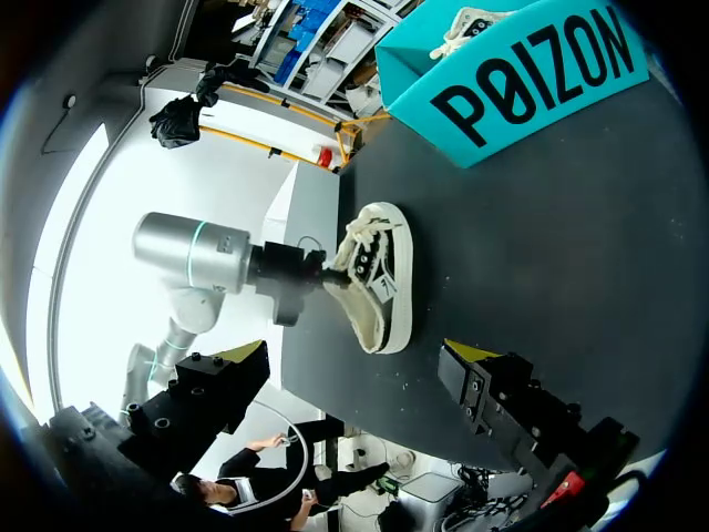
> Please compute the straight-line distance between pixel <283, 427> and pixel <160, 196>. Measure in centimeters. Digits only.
212.1
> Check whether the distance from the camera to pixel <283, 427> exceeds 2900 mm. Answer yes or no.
no
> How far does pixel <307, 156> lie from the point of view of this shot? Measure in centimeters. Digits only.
239.2
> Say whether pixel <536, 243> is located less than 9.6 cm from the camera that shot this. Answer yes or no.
no
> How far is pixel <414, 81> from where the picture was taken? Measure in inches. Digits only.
13.5
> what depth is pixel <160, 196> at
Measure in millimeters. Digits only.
1355
